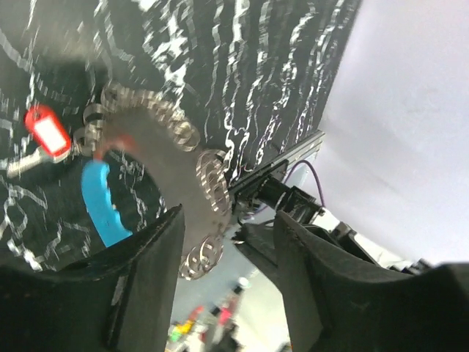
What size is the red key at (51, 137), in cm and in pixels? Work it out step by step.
Physical span ≈ 4.8 cm
Edges: (32, 108), (63, 154)
Span in the image = √((63 - 32)² + (154 - 108)²) = 55 px
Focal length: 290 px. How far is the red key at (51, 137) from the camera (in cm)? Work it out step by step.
Depth = focal length · physical span / span in the image = 290 · 4.8 / 55 = 25.3 cm
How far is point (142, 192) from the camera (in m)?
0.374
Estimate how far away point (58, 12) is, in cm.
20.6
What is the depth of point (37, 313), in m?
0.042
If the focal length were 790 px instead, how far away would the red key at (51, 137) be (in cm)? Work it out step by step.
Depth = focal length · physical span / span in the image = 790 · 4.8 / 55 = 68.9 cm
